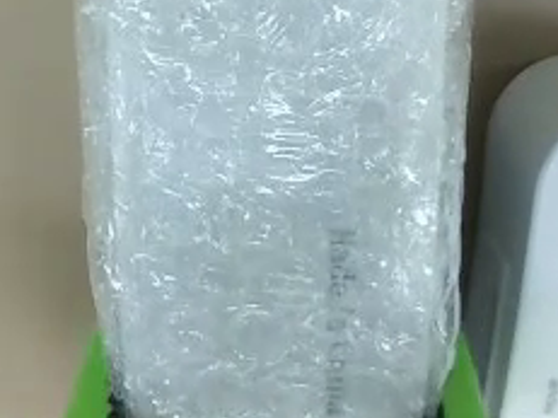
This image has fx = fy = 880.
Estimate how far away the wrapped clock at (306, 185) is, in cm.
12.3
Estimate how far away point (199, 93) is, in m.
0.115
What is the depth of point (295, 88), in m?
0.113
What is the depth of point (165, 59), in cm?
11.4
